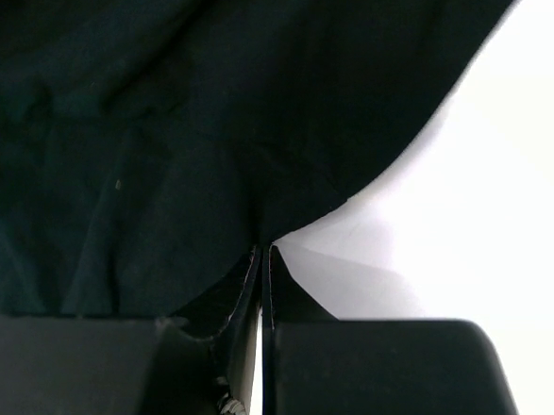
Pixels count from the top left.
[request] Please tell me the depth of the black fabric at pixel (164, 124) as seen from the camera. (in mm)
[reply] 154 mm
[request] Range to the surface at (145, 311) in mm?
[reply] 170 mm
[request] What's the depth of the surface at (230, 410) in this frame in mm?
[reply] 67 mm
